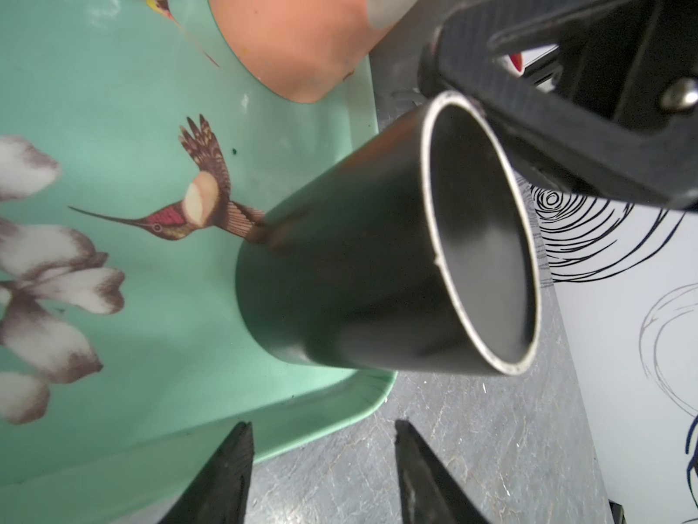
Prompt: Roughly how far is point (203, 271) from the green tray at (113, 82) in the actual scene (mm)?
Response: Close to 78 millimeters.

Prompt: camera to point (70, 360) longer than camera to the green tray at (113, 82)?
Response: no

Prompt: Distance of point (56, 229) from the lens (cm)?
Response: I'd estimate 8.9 centimeters.

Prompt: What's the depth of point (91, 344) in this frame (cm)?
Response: Approximately 9.1 centimeters.

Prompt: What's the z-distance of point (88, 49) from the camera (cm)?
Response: Estimated at 10.5 centimeters.

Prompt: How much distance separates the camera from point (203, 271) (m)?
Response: It's about 0.121 meters away.

